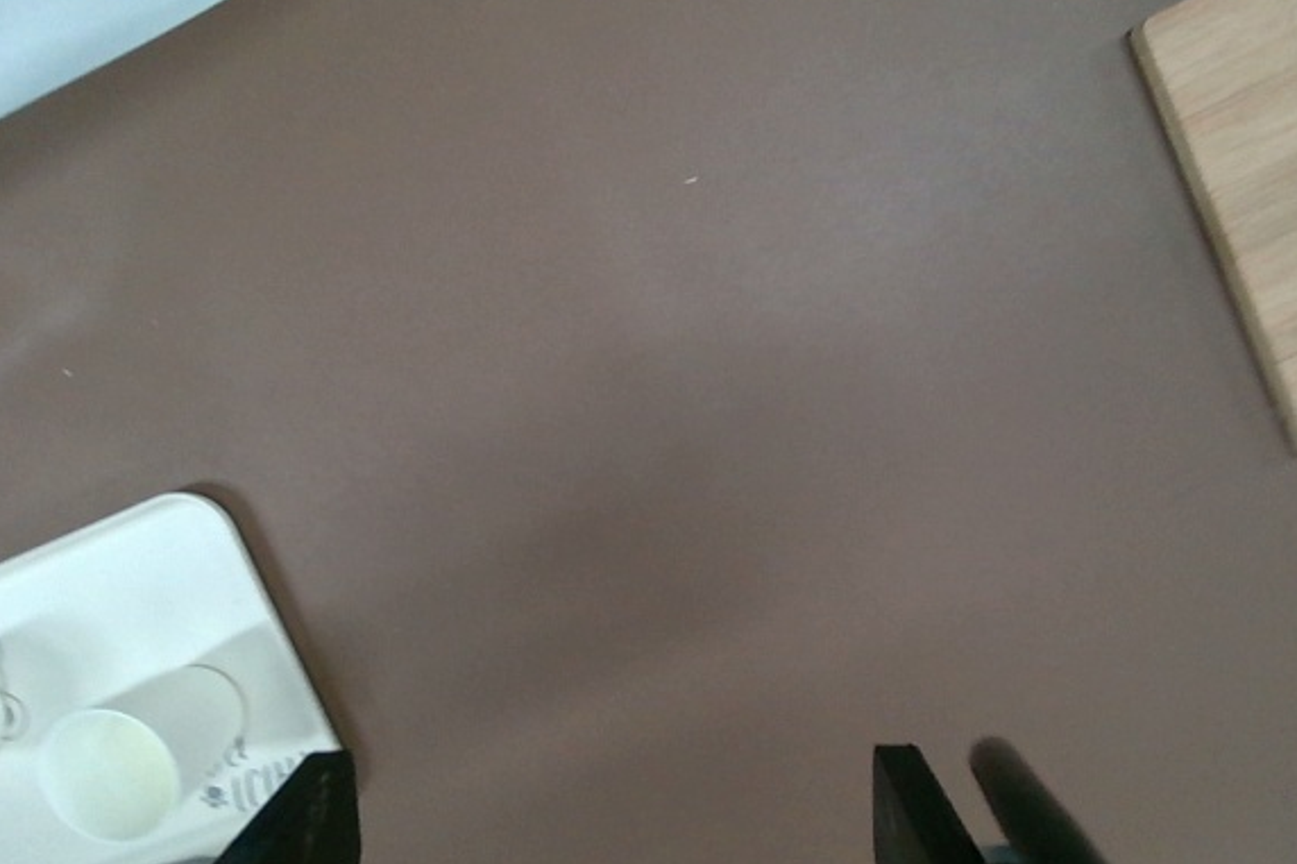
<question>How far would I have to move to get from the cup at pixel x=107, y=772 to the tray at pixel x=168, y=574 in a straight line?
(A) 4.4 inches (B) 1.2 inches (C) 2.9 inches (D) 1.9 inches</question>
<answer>A</answer>
